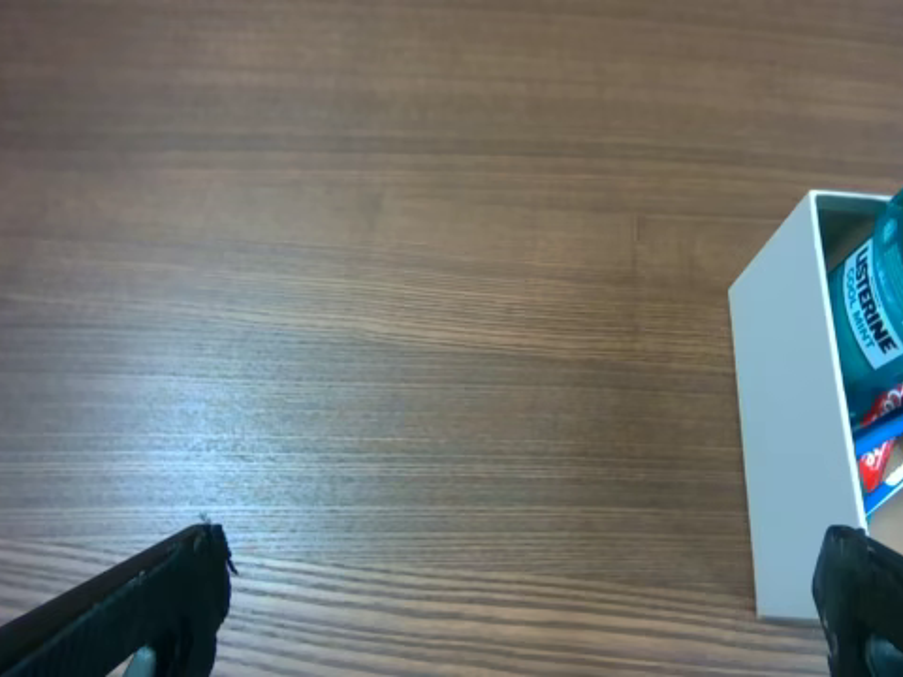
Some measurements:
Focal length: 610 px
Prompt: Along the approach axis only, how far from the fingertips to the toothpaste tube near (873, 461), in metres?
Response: 0.183 metres

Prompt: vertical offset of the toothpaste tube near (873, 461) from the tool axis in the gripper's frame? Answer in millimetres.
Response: 122 millimetres down

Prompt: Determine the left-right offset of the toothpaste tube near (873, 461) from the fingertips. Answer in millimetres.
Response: 180 millimetres right

